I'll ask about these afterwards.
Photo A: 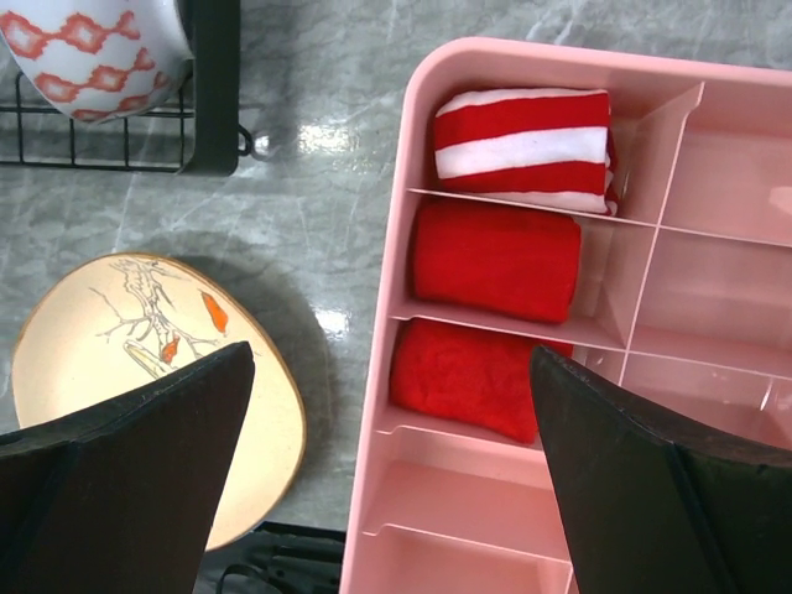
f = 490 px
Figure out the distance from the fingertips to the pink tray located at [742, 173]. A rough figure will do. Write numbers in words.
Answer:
twenty-four centimetres
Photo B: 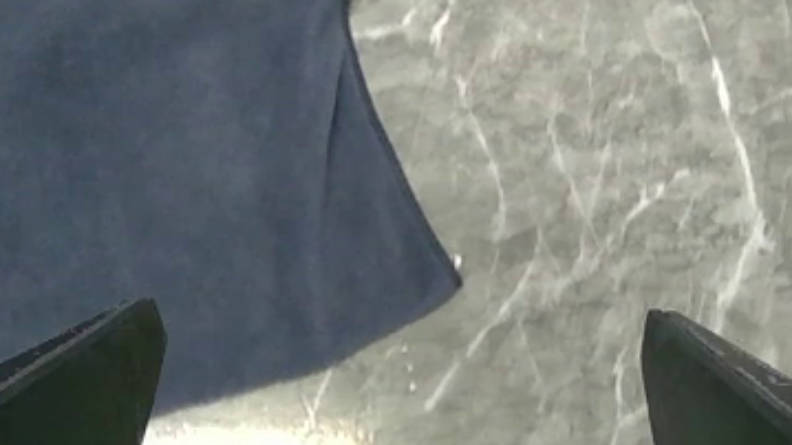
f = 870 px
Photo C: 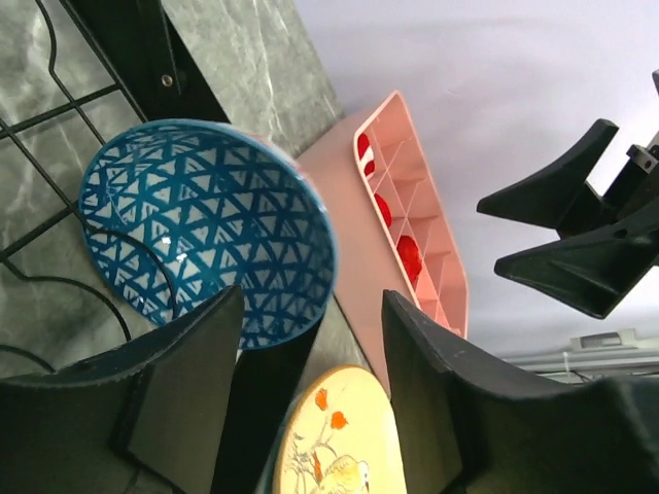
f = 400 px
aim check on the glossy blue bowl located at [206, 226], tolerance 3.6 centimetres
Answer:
nope
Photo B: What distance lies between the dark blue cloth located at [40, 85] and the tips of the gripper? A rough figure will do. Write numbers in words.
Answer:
thirty centimetres
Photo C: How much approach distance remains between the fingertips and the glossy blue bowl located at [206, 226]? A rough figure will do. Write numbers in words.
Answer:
five centimetres
